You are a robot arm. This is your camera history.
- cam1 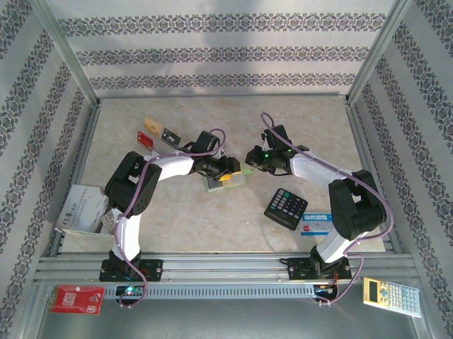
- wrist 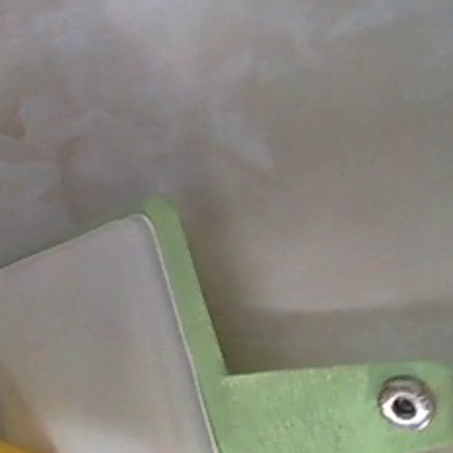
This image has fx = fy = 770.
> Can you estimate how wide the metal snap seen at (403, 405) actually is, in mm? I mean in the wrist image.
11 mm
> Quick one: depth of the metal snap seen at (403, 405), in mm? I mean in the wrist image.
145 mm
